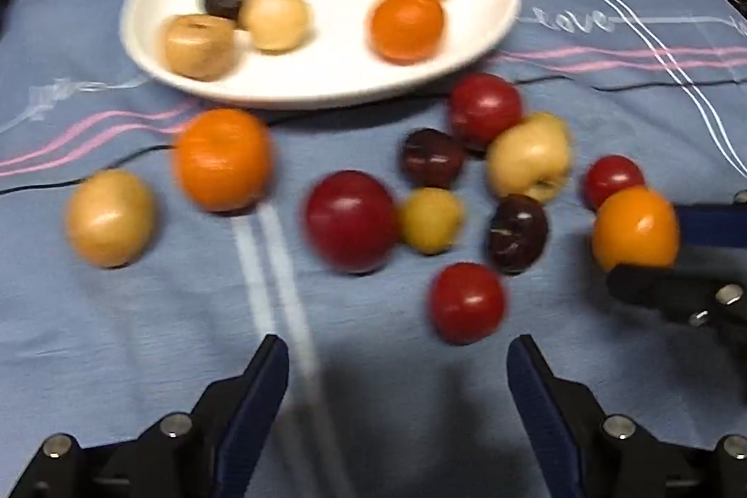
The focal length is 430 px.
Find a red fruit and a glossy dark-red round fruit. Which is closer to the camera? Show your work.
Red fruit: pixel (351, 219), depth ≈ 15.9 cm
Glossy dark-red round fruit: pixel (487, 105), depth ≈ 19.0 cm
Comparison: 15.9 < 19.0
Closer: red fruit
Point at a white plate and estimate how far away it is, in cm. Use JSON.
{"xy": [335, 70], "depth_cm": 22.6}
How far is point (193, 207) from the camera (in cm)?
19.0
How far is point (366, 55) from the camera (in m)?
0.233
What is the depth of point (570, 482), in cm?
6.6
